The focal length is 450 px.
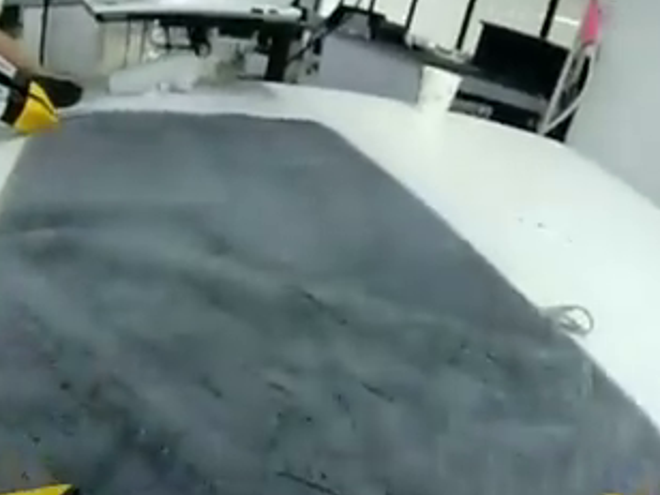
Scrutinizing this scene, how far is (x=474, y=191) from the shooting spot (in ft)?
1.545

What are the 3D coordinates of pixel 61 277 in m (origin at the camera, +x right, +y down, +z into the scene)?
(-0.136, 0.012, 0.201)

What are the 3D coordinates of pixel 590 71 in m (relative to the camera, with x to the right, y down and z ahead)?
(1.540, -1.087, 2.253)

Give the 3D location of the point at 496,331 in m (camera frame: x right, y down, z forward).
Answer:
(0.096, 0.047, 0.246)

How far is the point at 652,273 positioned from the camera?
1.411ft

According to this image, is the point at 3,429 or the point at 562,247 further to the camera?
the point at 562,247

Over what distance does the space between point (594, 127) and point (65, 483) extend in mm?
2994

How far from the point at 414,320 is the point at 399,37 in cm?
309.5

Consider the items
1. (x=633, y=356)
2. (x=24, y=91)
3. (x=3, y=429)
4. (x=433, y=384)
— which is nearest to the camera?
(x=3, y=429)

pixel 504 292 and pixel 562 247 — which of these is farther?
pixel 562 247

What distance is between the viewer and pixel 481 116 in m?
2.487

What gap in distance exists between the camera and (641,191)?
2.214 metres

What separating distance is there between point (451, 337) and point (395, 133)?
0.420 meters

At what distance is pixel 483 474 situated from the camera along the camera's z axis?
0.158m

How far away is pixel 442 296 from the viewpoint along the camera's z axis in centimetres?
26.4

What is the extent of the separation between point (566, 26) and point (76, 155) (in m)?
4.087

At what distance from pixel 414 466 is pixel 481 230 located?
263mm

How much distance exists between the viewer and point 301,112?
0.580 m

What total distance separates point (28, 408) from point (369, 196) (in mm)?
294

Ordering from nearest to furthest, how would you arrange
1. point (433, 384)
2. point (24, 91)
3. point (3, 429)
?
point (3, 429)
point (433, 384)
point (24, 91)

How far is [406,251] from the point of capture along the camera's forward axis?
0.986 ft

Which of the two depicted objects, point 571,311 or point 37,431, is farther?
point 571,311

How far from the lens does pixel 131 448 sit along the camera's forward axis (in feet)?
0.442
